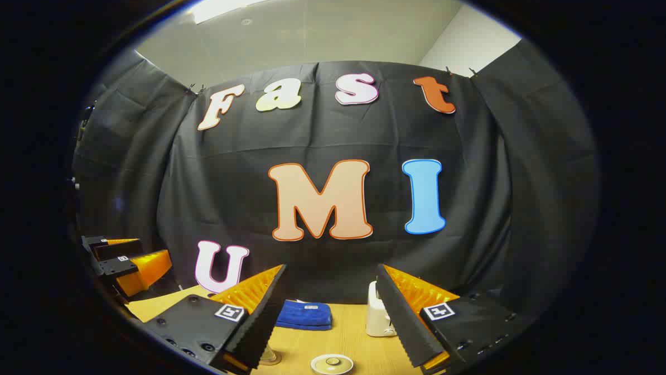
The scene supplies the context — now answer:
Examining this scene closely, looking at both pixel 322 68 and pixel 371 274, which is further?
pixel 322 68

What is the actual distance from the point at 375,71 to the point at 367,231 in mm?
937

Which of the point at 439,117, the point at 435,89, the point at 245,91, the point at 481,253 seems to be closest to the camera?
the point at 481,253

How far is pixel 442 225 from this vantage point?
0.56 meters

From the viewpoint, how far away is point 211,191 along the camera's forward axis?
68.9 centimetres

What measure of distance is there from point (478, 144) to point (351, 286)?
882mm

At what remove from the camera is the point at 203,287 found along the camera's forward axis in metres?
0.51

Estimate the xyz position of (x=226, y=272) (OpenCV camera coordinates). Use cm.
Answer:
(-48.2, 42.7, 61.6)

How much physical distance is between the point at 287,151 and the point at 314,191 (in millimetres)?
218

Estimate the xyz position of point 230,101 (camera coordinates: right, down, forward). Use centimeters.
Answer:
(-58.9, -56.2, 79.4)

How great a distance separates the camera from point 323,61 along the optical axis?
2.989ft

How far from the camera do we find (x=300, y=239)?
0.64 m

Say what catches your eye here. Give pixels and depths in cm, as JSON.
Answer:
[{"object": "white toaster", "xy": [377, 317], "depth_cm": 32.9}, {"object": "folded blue cloth", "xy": [304, 315], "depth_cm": 45.4}]

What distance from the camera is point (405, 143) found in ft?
2.14

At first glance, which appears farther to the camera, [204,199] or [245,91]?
[245,91]

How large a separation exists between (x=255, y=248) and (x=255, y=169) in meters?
0.37

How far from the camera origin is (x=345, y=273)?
2.000 ft

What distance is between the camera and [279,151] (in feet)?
2.25
